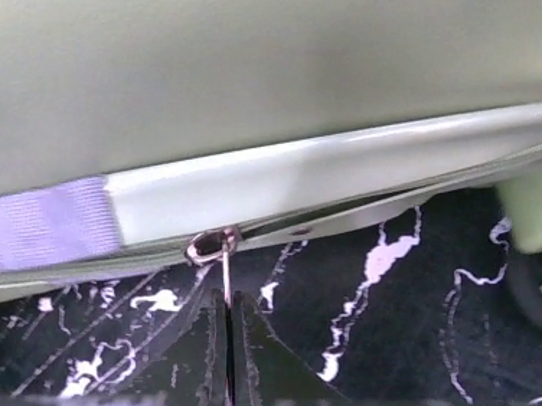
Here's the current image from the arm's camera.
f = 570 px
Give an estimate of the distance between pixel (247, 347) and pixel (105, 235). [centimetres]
Best guess: 3.7 cm.
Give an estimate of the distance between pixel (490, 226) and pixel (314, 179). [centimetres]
Best guess: 16.1 cm.
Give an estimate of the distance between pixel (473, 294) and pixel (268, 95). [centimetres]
Best guess: 17.1 cm.
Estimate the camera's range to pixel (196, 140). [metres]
Pixel (196, 140) sits about 0.108 m away.
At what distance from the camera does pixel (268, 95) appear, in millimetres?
I'd say 105 mm.
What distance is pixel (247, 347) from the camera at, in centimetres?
Around 10.0 cm.
